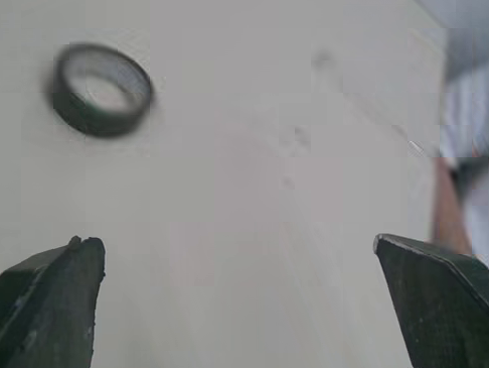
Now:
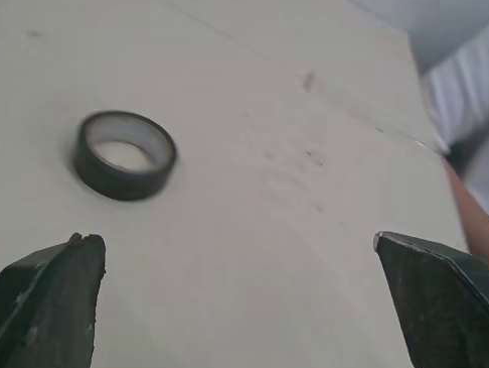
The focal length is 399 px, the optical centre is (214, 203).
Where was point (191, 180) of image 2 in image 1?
[161, 130]
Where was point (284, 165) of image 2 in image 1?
[265, 137]
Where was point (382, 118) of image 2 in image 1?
[389, 114]
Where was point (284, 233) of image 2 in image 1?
[241, 202]
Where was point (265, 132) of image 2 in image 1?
[257, 100]
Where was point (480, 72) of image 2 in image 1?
out of view
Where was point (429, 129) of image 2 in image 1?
[436, 136]
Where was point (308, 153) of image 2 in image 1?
[295, 131]
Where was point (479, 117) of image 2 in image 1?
out of view
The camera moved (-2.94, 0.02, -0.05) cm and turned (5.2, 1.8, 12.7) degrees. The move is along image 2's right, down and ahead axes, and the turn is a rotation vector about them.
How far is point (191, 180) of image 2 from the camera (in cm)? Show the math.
Same point in image 1: (161, 130)
Lens distortion: small
With the camera's turn undone = (161, 130) rotated by (-5.2, -1.8, -12.7) degrees = (138, 181)
Parallax in x = 138 - 191 = -53 px
Pixels from centre = 138 - 214 = -76 px
Depth = (focal length · move right - pixels from centre · move ahead) / parallax = (399 · (-2.94) - (-76) · (-0.05)) / (-53) = (-1173.06 - 3.8) / (-53) = -1176.86 / (-53) = 22.2 cm
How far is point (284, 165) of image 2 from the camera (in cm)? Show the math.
Same point in image 1: (265, 137)
Lens distortion: small
With the camera's turn undone = (265, 137) rotated by (-5.2, -1.8, -12.7) degrees = (240, 166)
Parallax in x = 240 - 284 = -44 px
Pixels from centre = 240 - 214 = 26 px
Depth = (focal length · move right - pixels from centre · move ahead) / parallax = (399 · (-2.94) - 26 · (-0.05)) / (-44) = (-1173.06 - (-1.3)) / (-44) = -1171.76 / (-44) = 26.6 cm
